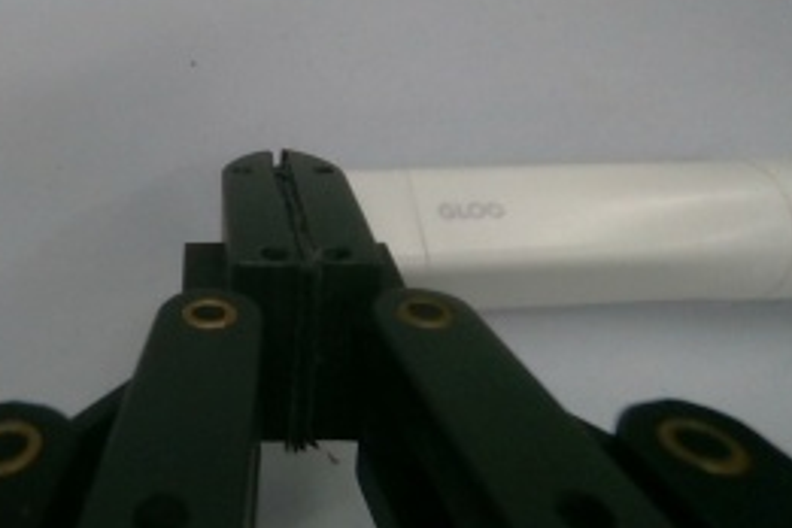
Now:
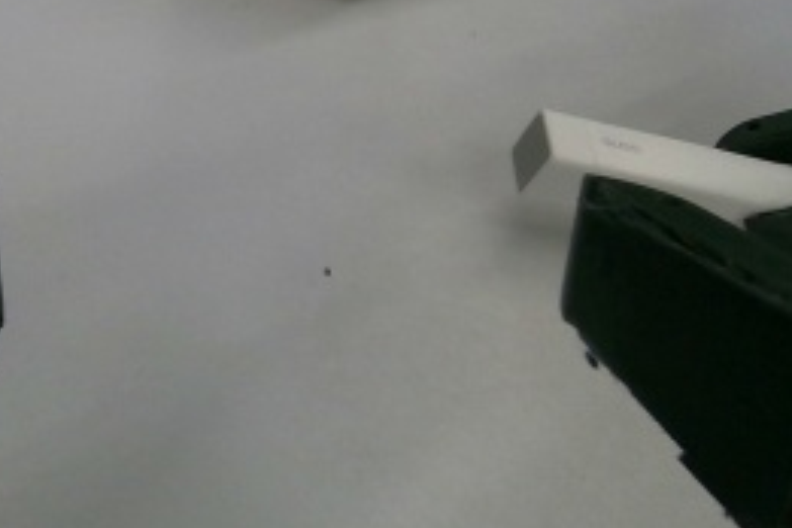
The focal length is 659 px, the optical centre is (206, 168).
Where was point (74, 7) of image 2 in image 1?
out of view
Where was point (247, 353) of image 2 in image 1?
[775, 71]
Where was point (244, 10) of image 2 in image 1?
out of view
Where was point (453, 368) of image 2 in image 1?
out of view
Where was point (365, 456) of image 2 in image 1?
out of view
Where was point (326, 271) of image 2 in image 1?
out of view
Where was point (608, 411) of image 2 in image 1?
out of view
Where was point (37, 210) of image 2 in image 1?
out of view
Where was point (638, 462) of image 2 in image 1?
out of view
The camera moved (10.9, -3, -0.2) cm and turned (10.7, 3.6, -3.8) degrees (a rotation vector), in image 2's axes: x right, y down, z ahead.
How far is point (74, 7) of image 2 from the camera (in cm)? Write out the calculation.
In image 1: out of view, so can't triangulate
Estimated depth ≈ 24.8 cm
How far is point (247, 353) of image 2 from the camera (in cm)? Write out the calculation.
In image 1: (775, 71)
Lens distortion: small
Without the rotation = (775, 71) rotated by (-10.7, -3.6, 3.8) degrees = (705, 231)
Disparity in x = 705 - 247 = 458 px
Pixels from centre = 705 - 206 = 499 px
Depth = (focal length × move right - pixels from centre × move ahead) / disparity = (659 × 10.9 - 499 × (-0.2)) / 458 = (7183.1 - (-99.8)) / 458 = 7282.9 / 458 = 15.9 cm
